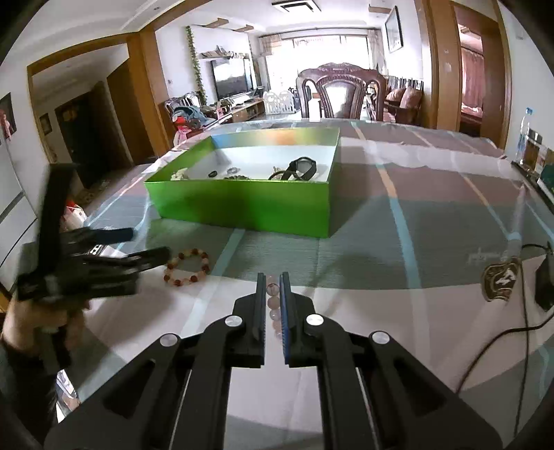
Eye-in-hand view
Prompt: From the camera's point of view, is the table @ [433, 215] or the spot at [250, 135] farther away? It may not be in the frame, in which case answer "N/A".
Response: spot at [250, 135]

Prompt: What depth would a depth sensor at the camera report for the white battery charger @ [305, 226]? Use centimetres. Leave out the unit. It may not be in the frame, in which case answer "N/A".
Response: N/A

